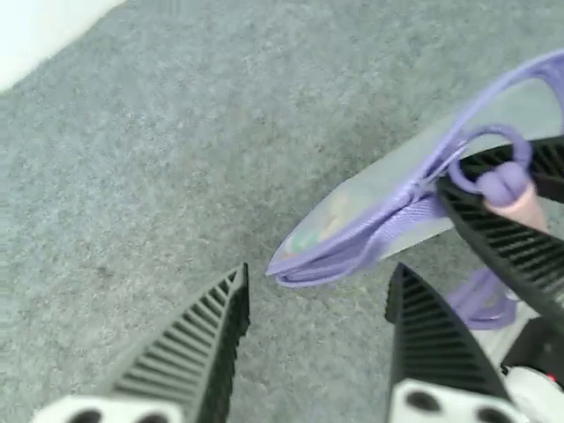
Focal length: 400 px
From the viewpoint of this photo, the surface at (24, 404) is 30 centimetres away.
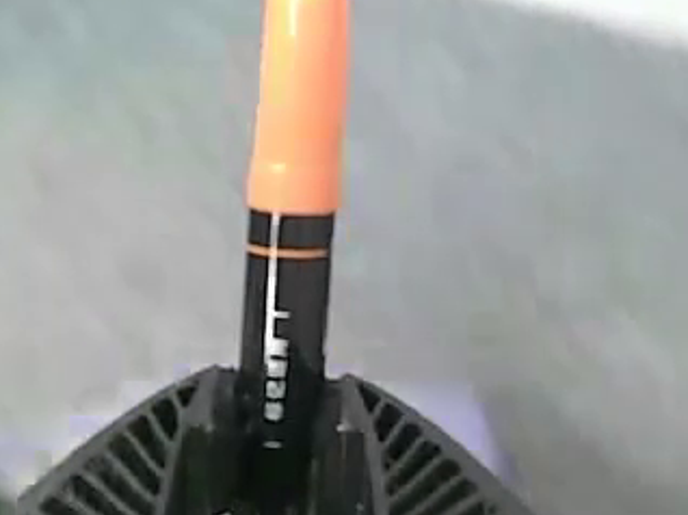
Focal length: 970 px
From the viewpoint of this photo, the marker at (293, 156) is 13 centimetres away.
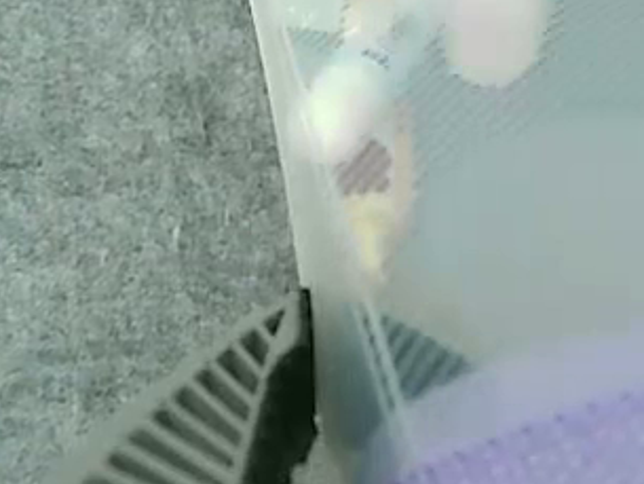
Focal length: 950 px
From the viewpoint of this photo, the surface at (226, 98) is 26 centimetres away.
